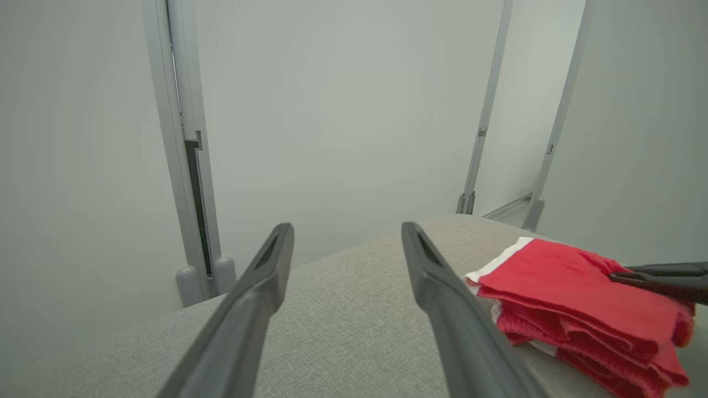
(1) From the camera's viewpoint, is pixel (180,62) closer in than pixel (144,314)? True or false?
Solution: true
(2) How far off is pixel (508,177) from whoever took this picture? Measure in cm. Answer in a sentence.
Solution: The z-distance from the camera to pixel (508,177) is 138.5cm.
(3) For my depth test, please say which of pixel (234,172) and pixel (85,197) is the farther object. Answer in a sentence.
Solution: Ranking pixel (234,172) and pixel (85,197) by depth, the farther comes out as pixel (234,172).
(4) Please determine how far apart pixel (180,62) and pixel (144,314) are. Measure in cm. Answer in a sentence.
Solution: The actual distance between pixel (180,62) and pixel (144,314) is close to 47.4cm.
